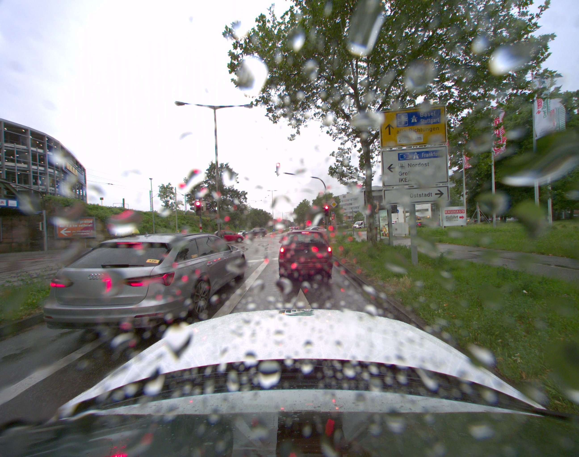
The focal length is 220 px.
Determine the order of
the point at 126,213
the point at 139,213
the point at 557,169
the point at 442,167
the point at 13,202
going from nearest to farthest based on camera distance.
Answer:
the point at 442,167
the point at 557,169
the point at 13,202
the point at 126,213
the point at 139,213

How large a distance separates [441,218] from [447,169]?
1964cm

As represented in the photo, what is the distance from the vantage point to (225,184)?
214 ft

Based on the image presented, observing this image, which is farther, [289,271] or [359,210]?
[359,210]

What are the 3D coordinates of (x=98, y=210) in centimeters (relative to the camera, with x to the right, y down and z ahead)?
(-2893, -241, 3217)

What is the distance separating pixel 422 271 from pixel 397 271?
0.96 metres

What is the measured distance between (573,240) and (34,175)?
9072 cm

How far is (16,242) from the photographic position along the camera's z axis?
26564mm

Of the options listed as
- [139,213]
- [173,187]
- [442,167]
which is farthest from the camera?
[173,187]

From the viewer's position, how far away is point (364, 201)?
7.09 m

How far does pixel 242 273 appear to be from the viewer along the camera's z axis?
6652 millimetres

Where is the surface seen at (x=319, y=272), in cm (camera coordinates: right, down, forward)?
(75, 127, 612)

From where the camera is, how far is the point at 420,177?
6674mm

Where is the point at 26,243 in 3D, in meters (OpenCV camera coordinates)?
(-33.16, 2.02, 26.92)

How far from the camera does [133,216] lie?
122ft

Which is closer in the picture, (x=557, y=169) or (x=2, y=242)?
(x=557, y=169)

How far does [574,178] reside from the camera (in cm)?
774

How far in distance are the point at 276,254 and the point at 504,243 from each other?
11.9 m

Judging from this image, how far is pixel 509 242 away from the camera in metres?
10.9

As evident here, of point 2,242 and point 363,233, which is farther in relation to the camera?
point 2,242

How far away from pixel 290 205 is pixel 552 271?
725cm

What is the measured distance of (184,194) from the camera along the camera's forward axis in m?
64.1

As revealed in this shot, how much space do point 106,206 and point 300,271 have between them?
146 feet
